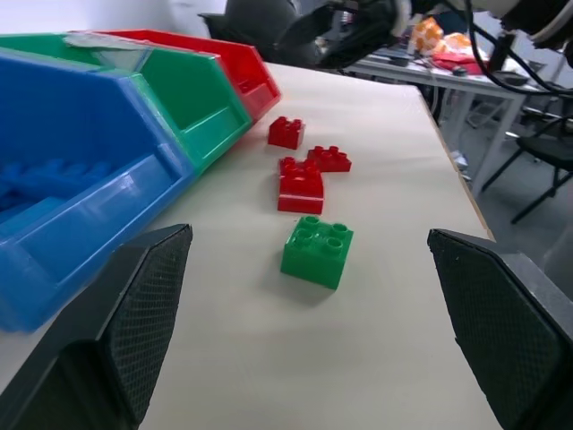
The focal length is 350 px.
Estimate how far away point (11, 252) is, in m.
0.110
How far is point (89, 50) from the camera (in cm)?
30.5
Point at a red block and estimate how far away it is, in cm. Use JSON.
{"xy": [331, 160], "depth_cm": 32.1}
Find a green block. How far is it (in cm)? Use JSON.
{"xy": [317, 246], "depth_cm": 18.6}
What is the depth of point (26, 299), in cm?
11.0
